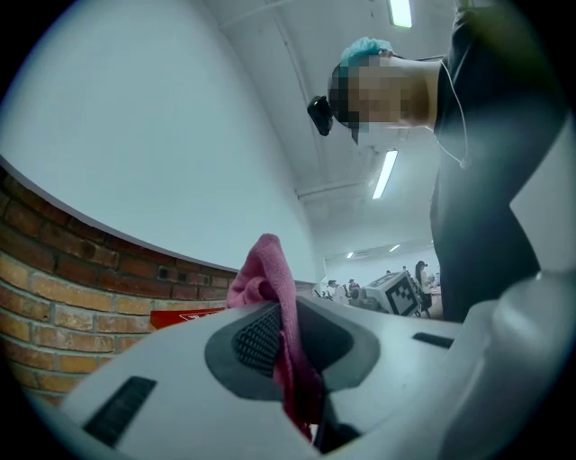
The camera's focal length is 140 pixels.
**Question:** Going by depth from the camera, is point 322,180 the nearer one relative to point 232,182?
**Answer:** no

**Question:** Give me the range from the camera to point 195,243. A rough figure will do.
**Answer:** approximately 36 centimeters

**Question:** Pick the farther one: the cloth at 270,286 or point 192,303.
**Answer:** point 192,303

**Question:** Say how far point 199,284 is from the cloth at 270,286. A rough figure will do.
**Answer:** approximately 55 centimeters

